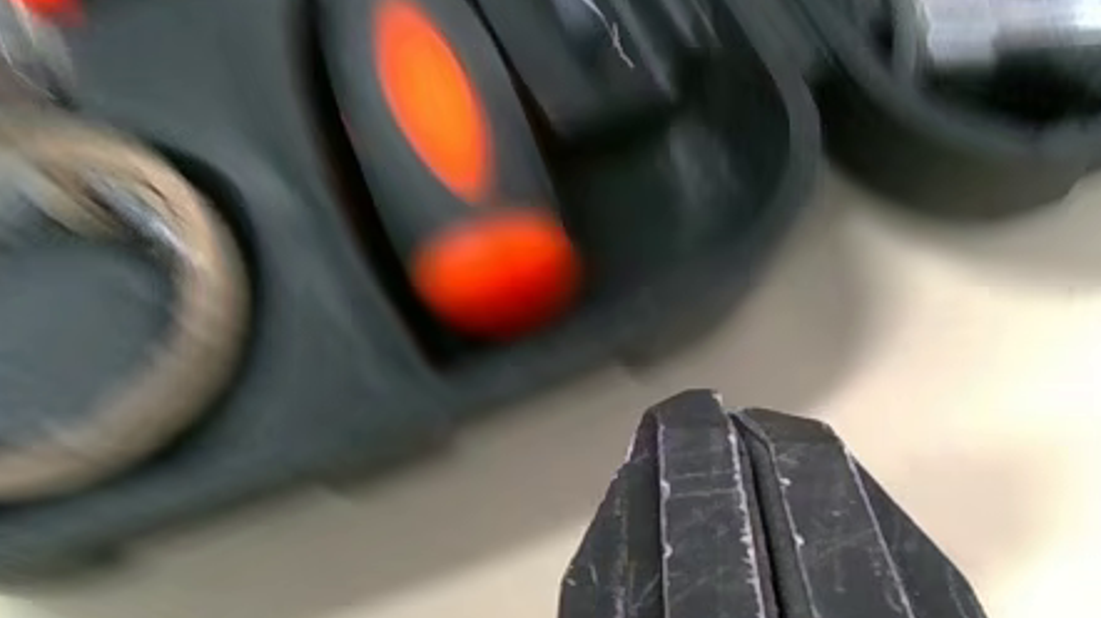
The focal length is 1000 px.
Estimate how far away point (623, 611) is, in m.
0.068
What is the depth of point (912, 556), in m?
0.072
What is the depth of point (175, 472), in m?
0.116
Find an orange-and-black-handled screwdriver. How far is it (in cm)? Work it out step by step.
Location: (434, 120)
Opposite edges: (333, 95), (486, 34)
Apparent size = √((486 - 333)² + (95 - 34)²) = 165 px
Actual size ≈ 2.4 cm
Depth = focal length × actual size / apparent size = 1000 × 2.4 / 165 = 14.5 cm
